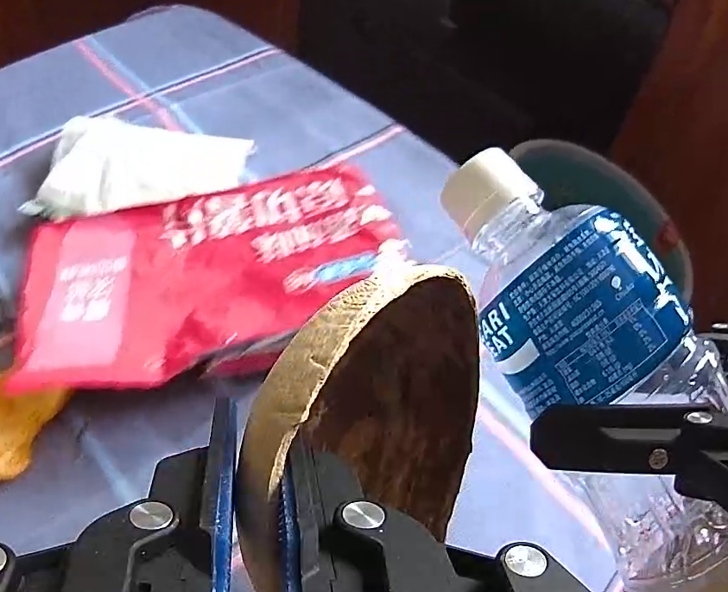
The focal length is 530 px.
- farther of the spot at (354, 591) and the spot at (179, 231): the spot at (179, 231)
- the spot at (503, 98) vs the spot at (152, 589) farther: the spot at (503, 98)
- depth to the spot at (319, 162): 357mm
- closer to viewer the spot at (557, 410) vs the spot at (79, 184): the spot at (557, 410)
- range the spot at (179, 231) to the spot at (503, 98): 619mm
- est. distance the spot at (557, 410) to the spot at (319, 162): 266mm
